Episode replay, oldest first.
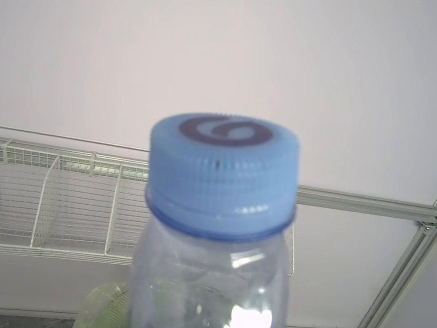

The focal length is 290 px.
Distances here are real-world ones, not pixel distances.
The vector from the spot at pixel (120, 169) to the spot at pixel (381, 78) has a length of 53.3 centimetres.
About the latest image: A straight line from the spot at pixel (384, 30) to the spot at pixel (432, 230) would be 48.1 centimetres long.
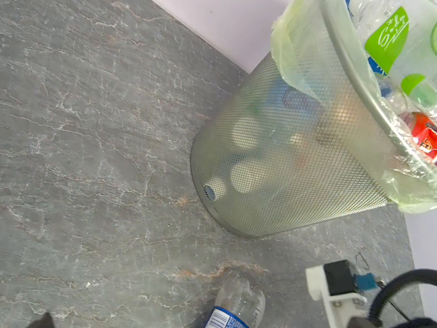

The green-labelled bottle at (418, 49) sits 27.6 centimetres from the camera.
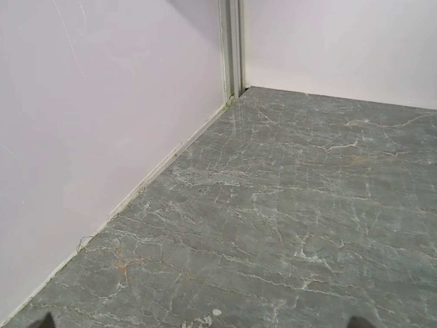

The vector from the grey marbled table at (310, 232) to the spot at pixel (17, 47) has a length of 32.6 centimetres.
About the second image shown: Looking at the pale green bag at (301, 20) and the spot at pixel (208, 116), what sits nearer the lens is the pale green bag at (301, 20).
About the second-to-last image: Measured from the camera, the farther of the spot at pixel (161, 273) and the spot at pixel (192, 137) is the spot at pixel (192, 137).
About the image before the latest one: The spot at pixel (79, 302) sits 30.9 centimetres from the camera.
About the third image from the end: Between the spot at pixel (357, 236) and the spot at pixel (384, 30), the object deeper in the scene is the spot at pixel (357, 236).
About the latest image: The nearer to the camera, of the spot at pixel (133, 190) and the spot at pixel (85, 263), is the spot at pixel (85, 263).
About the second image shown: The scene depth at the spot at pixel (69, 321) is 29.7 centimetres.
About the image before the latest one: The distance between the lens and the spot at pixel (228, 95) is 61.5 centimetres.
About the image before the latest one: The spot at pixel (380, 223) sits 78.1 centimetres from the camera.
